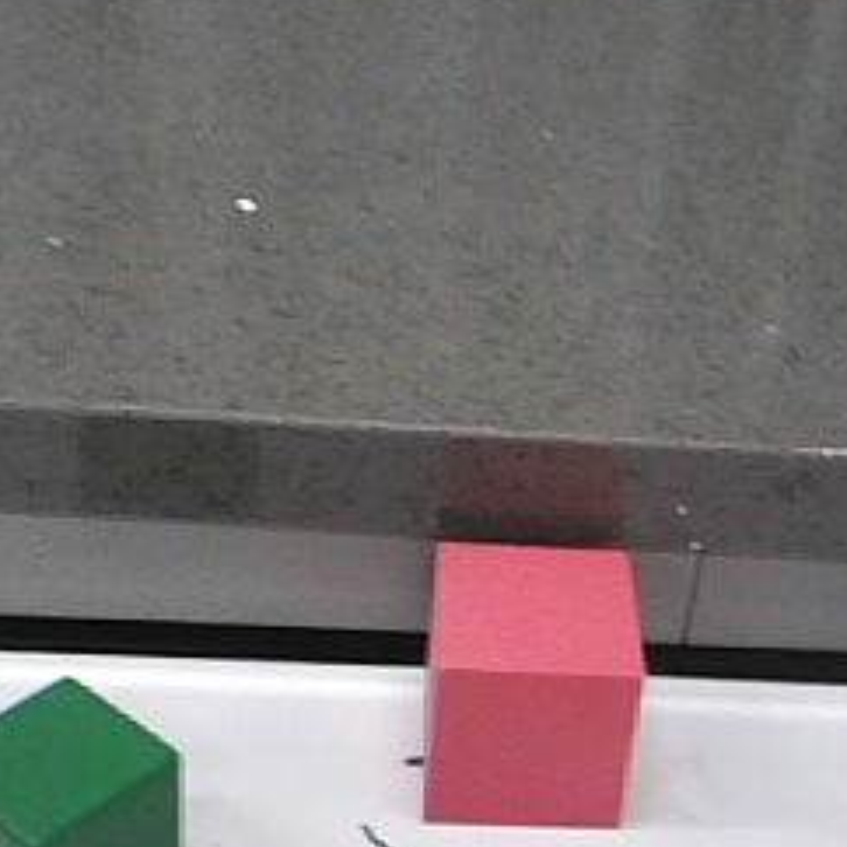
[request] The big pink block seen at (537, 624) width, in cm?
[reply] It measures about 6.0 cm.
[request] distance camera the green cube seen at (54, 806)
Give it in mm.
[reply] Around 434 mm.
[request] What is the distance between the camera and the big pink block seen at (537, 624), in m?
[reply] That's 0.494 m.
